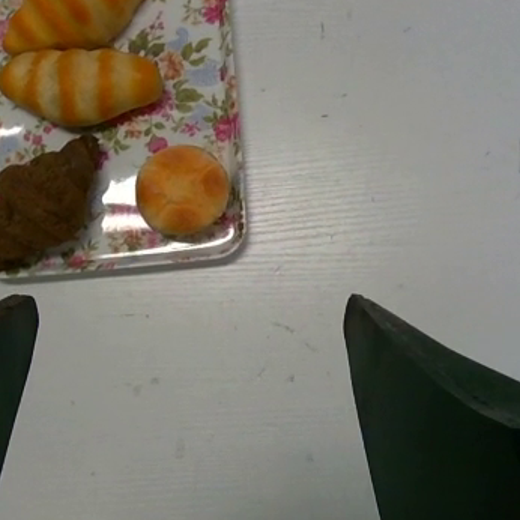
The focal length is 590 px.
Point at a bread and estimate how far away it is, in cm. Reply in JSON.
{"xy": [181, 182], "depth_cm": 41.3}
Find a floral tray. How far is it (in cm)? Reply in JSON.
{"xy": [178, 29], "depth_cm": 47.2}
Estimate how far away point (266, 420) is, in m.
0.42
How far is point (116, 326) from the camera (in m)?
0.45
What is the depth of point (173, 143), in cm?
45.8
